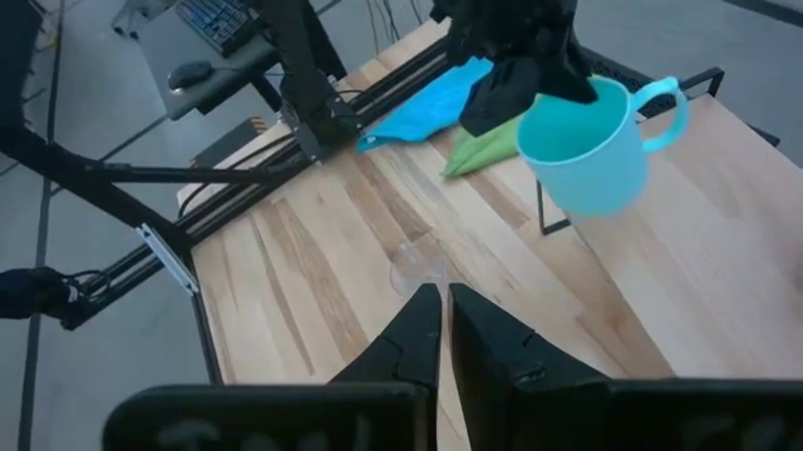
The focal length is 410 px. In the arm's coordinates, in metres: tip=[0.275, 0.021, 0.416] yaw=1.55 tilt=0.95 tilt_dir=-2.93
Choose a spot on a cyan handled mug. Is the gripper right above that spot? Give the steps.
Cyan handled mug: at (586, 163)
Where the gripper would land: (531, 436)
Gap right in the image ≈ 0.077 m
Gap up in the image ≈ 0.152 m
Image right, in the arm's axes = (cos(yaw), sin(yaw)) = (cos(1.55), sin(1.55)) = (0.021, 1.000)
Image up, in the arm's axes = (-sin(yaw), cos(yaw)) = (-1.000, 0.021)
Move = gap right × image right + gap up × image up = 0.077 × (0.021, 1.000) + 0.152 × (-1.000, 0.021) = (-0.150, 0.080) m
Goal = tip + move = (0.275, 0.021) + (-0.150, 0.080) = (0.125, 0.101) m
Distance to move = √((-0.150)² + 0.080²) = 0.170 m
Lined up (within 0.02 m)? 0.170 ≥ 0.02, so no
